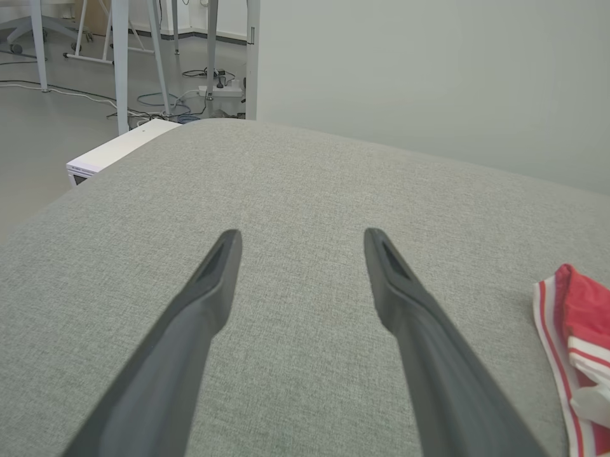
Out of the garment near (603, 324) and pixel (181, 145), the one further from the camera is pixel (181, 145).
Taking depth into account, pixel (588, 426) and the garment near (603, 324) are 0.07 metres apart.
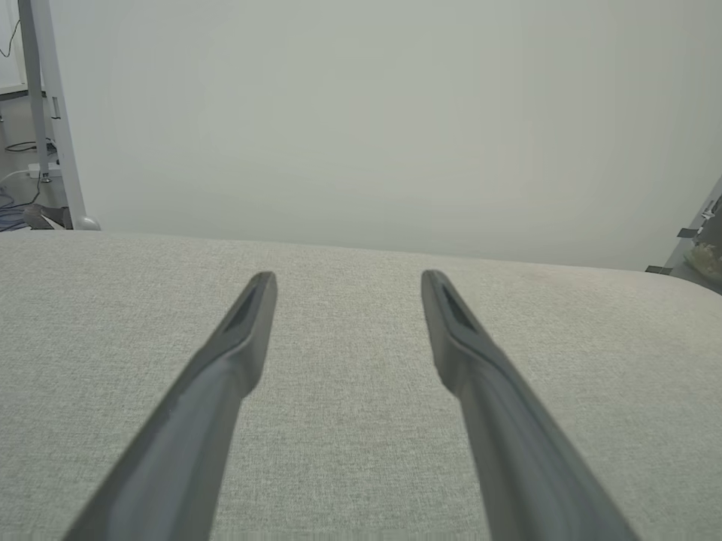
Out of pixel (186, 116) and pixel (3, 472), the one further from the camera is pixel (186, 116).
Taking depth into account, pixel (359, 382) and pixel (217, 208) are 0.51 metres apart.
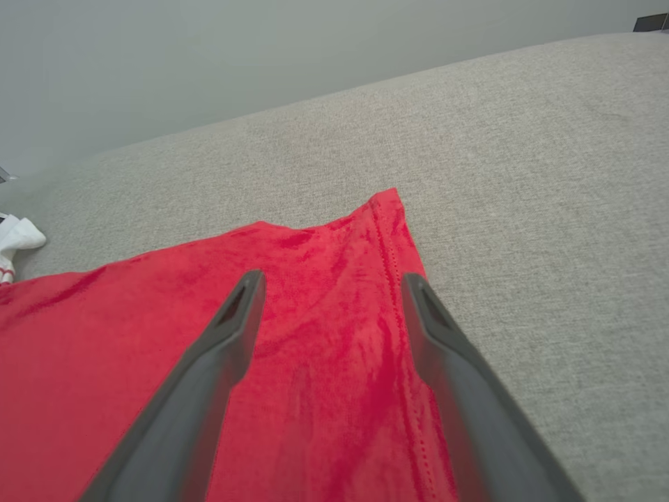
Out of the red hem near (391, 279) and the pale wall near (223, 56), the one further from the camera is the pale wall.
Taking depth into account, pixel (362, 181) and the pale wall near (223, 56) are 0.40 metres apart.
